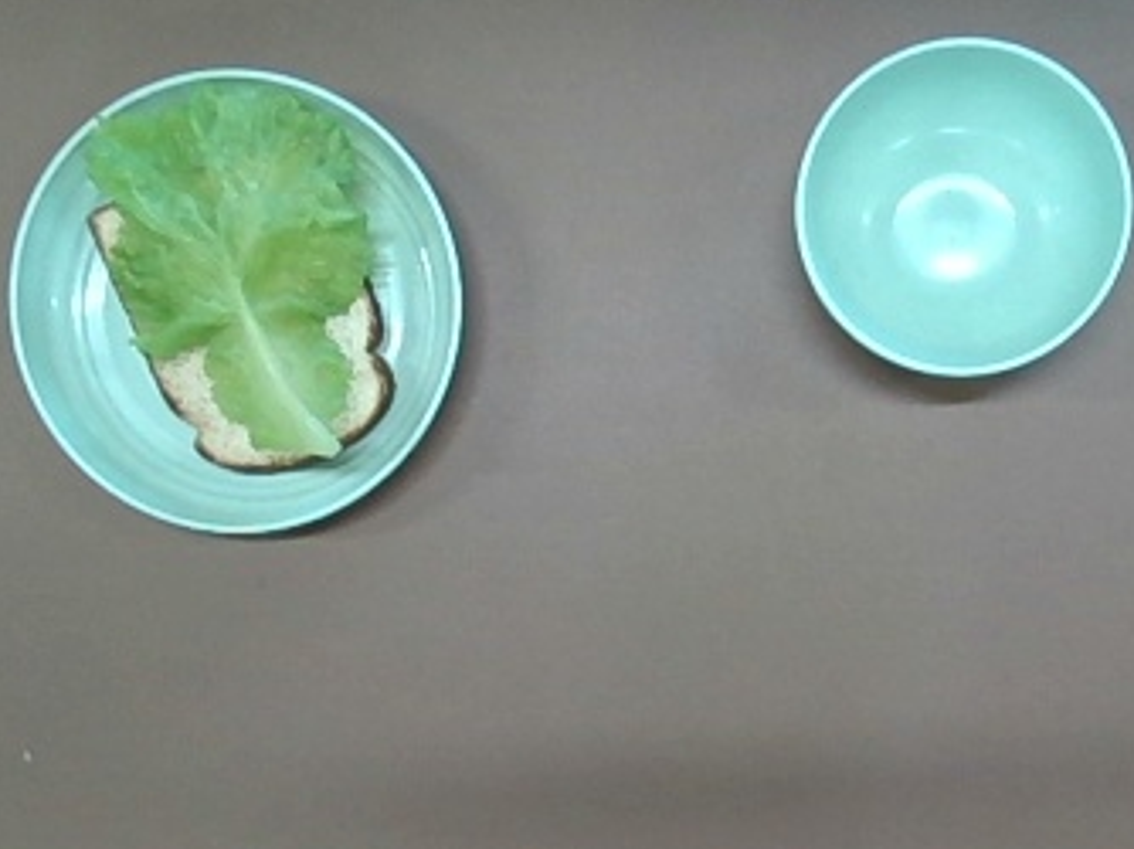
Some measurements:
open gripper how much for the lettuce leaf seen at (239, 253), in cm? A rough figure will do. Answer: About 11 centimeters
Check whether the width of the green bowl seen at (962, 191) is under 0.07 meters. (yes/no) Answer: No
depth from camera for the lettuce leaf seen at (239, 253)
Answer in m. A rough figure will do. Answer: About 0.56 meters
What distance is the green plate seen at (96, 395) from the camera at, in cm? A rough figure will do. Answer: About 58 centimeters
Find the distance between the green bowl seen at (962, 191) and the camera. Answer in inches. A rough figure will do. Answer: About 22 inches
